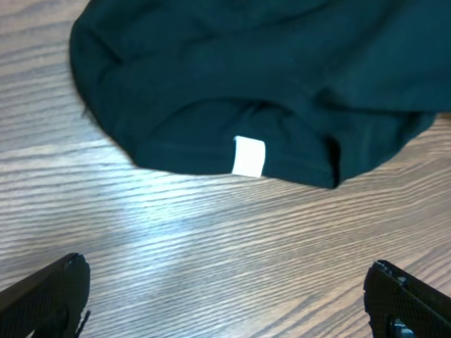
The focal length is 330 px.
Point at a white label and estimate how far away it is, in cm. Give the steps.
Location: (250, 147)
Endpoints: (247, 176), (251, 138)
Span in the image = √((251 − 247)² + (176 − 138)²) = 38 px
True span ≈ 3.3 cm
Distance = focal length × true span ÷ span in the image = 330 × 3.3 ÷ 38 = 28.7 cm
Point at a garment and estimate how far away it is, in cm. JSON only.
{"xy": [220, 55], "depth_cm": 29.3}
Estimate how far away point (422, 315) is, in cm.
6.9
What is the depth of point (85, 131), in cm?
25.2
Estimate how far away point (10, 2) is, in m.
0.251
